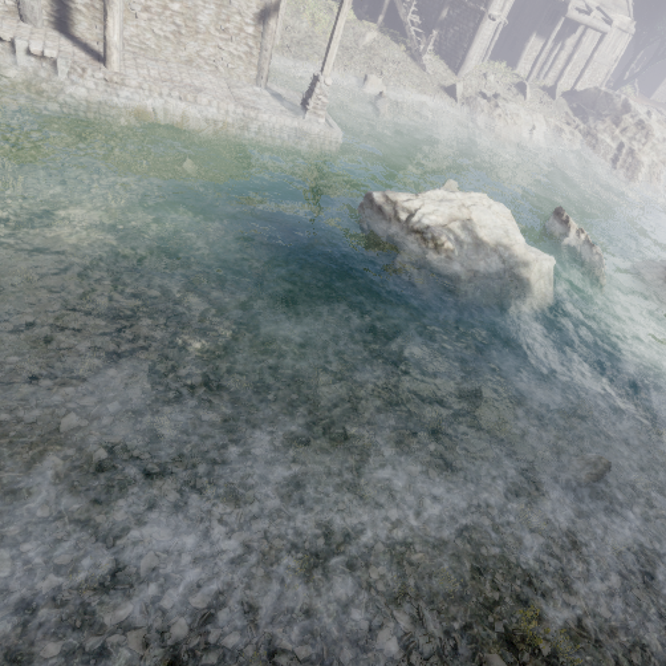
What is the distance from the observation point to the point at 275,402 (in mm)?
7769

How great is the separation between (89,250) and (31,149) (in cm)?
422

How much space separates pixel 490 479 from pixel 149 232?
9.16 m

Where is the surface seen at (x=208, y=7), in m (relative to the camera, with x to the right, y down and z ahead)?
(-4.14, -11.03, 14.43)

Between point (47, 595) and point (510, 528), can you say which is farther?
point (510, 528)

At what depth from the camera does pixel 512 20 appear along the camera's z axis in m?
30.7

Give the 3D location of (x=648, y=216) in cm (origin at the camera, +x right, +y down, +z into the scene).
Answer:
(1951, -718, 2454)

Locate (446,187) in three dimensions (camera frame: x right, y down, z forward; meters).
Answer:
(4.36, -5.55, 15.71)

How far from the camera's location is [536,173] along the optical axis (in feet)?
74.3

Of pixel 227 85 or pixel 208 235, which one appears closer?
pixel 208 235

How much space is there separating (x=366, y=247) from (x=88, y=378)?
8.04 meters

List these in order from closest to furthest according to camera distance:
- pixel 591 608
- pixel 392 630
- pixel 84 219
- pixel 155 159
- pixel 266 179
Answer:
pixel 392 630 < pixel 591 608 < pixel 84 219 < pixel 155 159 < pixel 266 179

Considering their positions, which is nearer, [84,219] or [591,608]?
[591,608]

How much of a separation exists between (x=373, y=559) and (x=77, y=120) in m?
13.9

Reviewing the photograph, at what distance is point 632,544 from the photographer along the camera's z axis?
7.09 metres

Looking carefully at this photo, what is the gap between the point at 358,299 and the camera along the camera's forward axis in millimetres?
10817

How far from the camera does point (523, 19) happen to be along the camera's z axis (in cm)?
2995

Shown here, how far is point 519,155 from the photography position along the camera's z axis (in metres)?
23.3

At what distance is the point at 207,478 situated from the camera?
628 cm

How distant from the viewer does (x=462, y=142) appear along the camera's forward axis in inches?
848

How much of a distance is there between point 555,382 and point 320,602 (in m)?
8.21

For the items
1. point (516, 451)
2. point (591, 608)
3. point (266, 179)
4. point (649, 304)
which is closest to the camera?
point (591, 608)

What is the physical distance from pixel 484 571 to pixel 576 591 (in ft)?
4.81
